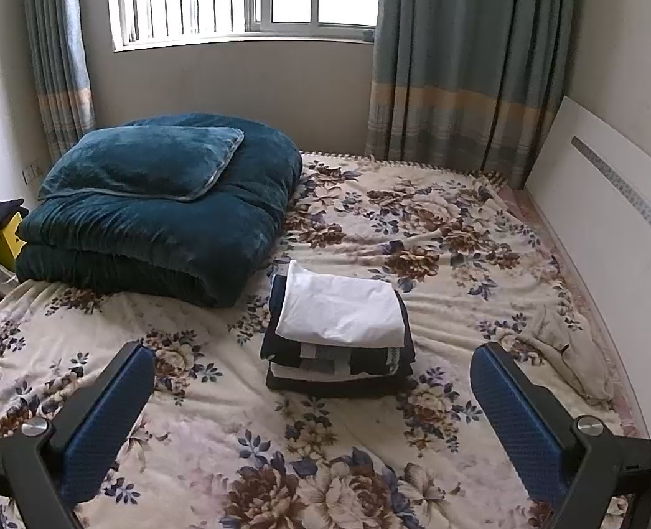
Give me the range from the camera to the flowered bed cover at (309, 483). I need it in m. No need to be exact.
0.62 metres
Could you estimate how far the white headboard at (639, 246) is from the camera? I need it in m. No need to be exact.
0.85 metres
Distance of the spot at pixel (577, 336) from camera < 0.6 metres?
No
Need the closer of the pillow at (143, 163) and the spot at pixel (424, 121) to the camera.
The pillow at (143, 163)
